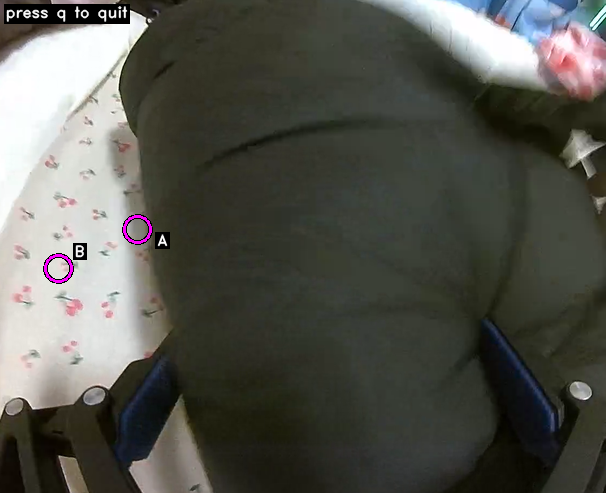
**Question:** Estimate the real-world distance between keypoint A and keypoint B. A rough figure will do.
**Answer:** 6 cm.

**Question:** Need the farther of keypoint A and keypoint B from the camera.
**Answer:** Keypoint A.

